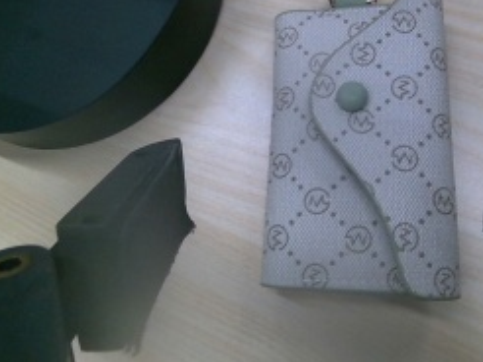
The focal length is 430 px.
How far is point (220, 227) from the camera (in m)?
0.17
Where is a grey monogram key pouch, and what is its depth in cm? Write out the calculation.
Location: (360, 231)
Edges: (360, 6), (360, 290)
Span in pixels = 290 - 6 = 284 px
True span: about 9.9 cm
Depth = focal length * true span / span in pixels = 430 * 9.9 / 284 = 15.0 cm
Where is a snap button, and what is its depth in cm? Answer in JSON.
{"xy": [352, 95], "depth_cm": 14.1}
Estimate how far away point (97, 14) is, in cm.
19.9
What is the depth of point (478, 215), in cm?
15.3
